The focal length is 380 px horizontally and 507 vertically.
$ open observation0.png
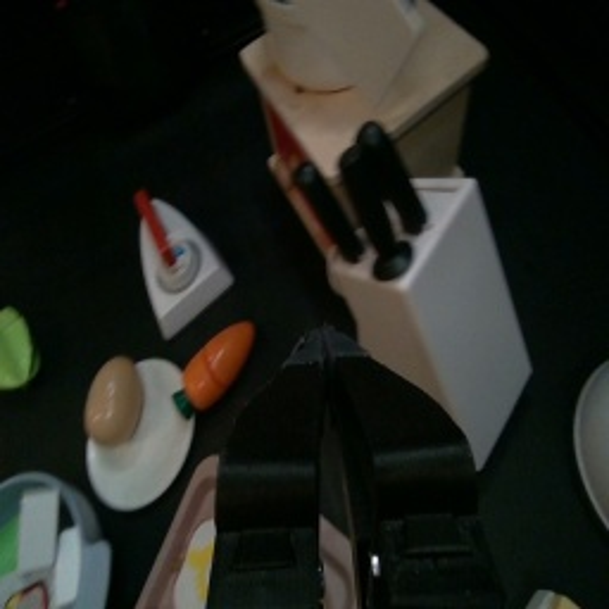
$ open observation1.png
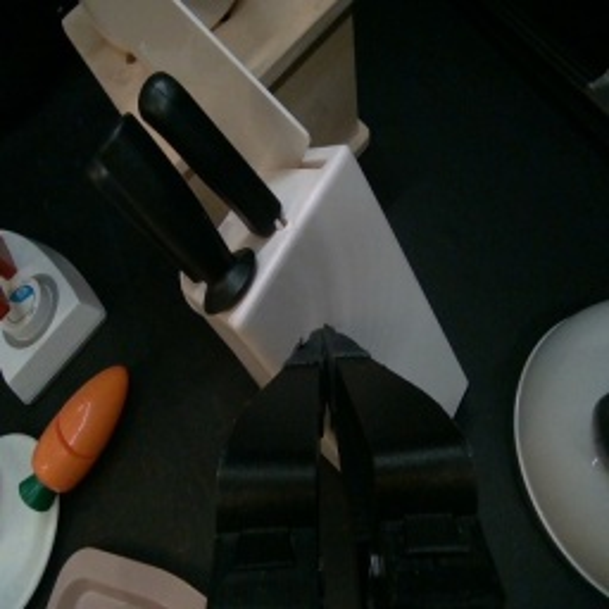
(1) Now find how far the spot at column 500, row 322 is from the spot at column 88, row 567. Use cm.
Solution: 27.6 cm
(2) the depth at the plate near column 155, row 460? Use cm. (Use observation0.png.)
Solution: 30.4 cm
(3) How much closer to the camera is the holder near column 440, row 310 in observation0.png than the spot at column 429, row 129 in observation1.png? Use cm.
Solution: 8.3 cm
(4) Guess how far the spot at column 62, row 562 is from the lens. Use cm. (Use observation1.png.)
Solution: 23.3 cm
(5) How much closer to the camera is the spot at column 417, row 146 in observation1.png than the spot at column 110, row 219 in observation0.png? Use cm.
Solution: 13.4 cm
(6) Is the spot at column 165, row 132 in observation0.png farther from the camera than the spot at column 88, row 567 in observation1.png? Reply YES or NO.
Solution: YES
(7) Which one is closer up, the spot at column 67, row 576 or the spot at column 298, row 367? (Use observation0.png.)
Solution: the spot at column 298, row 367
